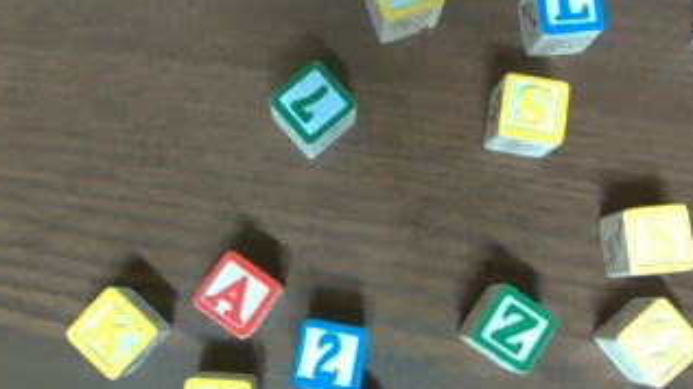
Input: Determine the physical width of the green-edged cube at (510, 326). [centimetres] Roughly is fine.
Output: That'd be about 3 centimetres.
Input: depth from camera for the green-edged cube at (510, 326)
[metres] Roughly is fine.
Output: Roughly 0.31 metres.
